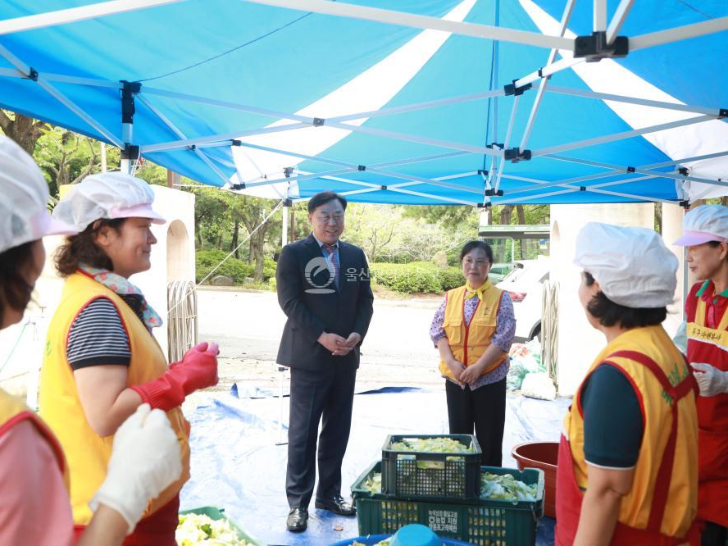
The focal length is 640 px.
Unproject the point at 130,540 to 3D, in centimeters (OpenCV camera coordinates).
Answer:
(-64, 73, 177)

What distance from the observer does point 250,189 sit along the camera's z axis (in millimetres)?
5720

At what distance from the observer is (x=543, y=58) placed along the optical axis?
4169mm

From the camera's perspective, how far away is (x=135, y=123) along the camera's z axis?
391cm

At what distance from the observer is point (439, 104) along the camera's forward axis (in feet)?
12.5

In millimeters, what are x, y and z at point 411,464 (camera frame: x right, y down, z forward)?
(253, 1008, 3386)

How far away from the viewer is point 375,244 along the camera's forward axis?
91.3 feet

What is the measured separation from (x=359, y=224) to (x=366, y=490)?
80.0 ft

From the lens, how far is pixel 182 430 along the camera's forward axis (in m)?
1.91

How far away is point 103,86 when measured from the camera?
3.43m

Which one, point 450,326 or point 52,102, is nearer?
point 52,102

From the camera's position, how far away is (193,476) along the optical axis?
5.03 metres

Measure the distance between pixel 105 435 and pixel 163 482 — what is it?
713mm

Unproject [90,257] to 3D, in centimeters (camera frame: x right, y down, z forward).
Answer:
(-77, -5, 183)

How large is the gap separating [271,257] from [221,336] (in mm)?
14665

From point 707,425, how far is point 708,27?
1568mm

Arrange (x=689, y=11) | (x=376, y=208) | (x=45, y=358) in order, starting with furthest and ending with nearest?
(x=376, y=208) → (x=689, y=11) → (x=45, y=358)

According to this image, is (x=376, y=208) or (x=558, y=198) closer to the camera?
(x=558, y=198)

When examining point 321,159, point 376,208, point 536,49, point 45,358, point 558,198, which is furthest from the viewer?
point 376,208

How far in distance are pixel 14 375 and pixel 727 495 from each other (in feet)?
23.2

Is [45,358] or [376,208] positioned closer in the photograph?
[45,358]

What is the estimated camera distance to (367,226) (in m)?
27.6

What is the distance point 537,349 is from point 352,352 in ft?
19.4
